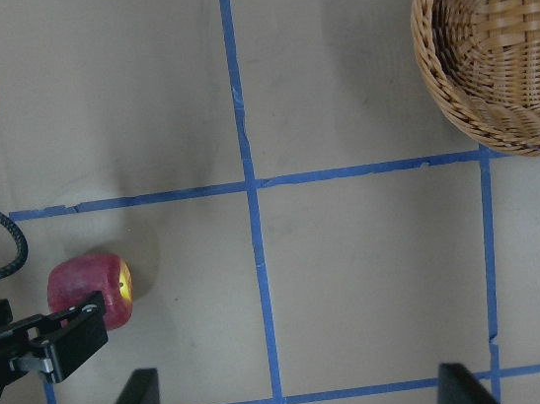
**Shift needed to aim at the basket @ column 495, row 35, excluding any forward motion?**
205 millimetres to the right / 191 millimetres up.

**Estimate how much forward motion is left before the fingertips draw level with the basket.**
Roughly 290 millimetres.

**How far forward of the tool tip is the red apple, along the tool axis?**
Roughly 252 millimetres.

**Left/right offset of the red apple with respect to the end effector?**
174 millimetres to the left.

